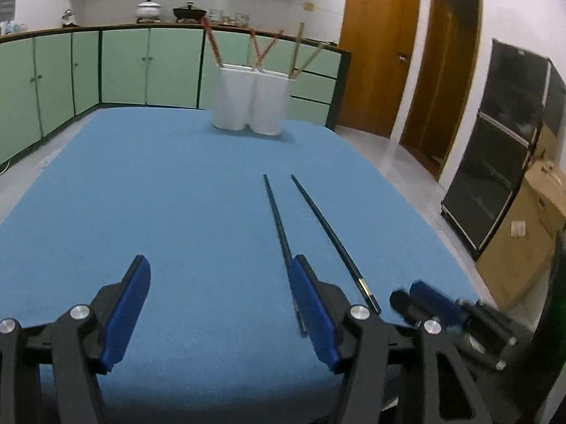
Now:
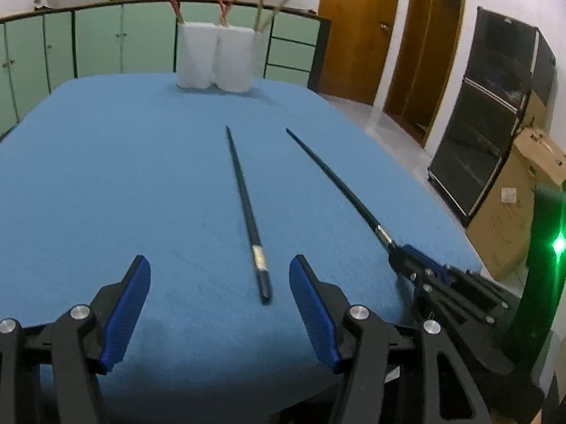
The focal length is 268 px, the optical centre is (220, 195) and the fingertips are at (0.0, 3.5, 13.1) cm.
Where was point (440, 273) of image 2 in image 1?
[451, 309]
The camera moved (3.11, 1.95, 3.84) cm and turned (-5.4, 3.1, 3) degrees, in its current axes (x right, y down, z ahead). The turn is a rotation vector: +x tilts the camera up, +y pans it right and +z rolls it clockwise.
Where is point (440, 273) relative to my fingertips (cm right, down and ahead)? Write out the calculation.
In image 1: (451, 309)
Lens distortion: too large to triangulate
Estimated depth: about 14.0 cm
Right of the camera: about 16.1 cm
Down from the camera: about 5.7 cm
From the fingertips = (right, down, depth) - fingertips = (16.1, 5.7, 14.0) - (0.0, 3.5, 13.1) = (16.1, 2.2, 0.9) cm
Between the fingers? no
